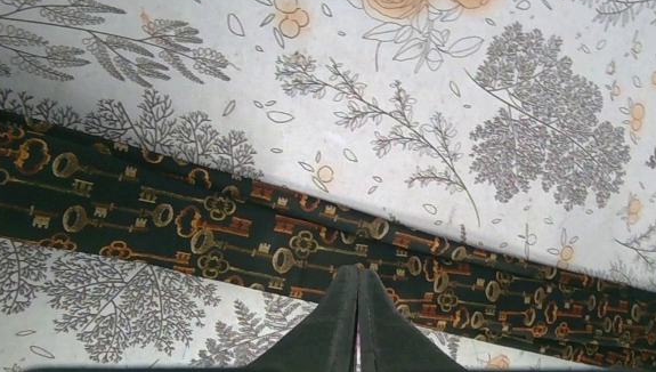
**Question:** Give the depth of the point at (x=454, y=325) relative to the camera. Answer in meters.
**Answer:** roughly 0.245 m

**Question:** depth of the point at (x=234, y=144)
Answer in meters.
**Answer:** roughly 0.204 m

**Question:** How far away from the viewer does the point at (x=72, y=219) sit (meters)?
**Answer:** roughly 0.178 m

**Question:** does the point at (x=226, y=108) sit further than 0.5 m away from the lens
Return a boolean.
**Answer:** false

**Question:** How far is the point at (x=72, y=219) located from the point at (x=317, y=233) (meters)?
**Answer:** roughly 0.094 m

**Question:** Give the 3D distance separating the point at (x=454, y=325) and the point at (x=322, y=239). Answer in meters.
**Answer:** roughly 0.087 m

